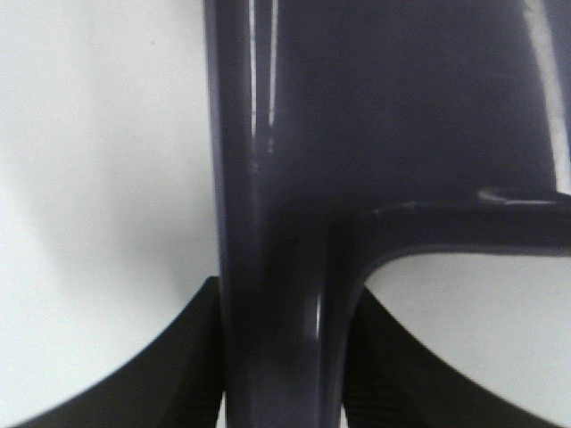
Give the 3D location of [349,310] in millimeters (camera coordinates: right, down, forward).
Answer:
(15, 27, 103)

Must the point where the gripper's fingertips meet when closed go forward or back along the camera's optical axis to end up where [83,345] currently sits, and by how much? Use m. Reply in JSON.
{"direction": "forward", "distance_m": 0.028}

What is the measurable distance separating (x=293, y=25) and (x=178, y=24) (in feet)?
0.093

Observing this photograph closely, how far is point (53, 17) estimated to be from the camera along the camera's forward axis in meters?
0.109

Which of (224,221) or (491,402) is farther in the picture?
(224,221)

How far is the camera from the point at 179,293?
0.137 meters

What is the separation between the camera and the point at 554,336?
129 millimetres

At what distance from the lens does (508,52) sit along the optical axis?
0.100 m

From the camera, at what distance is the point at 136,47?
0.361 ft

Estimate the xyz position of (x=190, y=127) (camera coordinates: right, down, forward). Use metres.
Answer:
(-0.024, -0.018, 0.115)

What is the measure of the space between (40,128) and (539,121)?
127 millimetres

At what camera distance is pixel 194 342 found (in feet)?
0.275

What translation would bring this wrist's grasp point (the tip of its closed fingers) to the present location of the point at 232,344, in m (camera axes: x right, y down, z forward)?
(-0.014, 0.010, 0.001)

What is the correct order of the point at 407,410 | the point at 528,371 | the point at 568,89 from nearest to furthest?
the point at 407,410
the point at 568,89
the point at 528,371

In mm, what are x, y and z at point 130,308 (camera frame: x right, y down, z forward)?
(-49, 36, 141)

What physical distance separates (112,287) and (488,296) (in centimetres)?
11.2

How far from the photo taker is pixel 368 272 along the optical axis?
0.391 feet

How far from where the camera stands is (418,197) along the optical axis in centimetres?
11.2

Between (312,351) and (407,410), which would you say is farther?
(312,351)

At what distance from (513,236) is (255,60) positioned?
0.080 meters

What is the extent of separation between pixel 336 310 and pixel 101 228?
2.85 inches

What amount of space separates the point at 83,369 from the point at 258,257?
0.082 m

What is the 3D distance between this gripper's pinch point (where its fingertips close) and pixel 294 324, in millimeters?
5

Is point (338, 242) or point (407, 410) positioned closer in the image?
point (407, 410)

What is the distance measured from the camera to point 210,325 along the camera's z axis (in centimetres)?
9.2

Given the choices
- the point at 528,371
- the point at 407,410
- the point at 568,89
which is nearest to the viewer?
the point at 407,410

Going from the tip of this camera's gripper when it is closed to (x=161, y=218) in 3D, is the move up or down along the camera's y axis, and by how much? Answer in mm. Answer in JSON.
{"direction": "up", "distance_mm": 25}
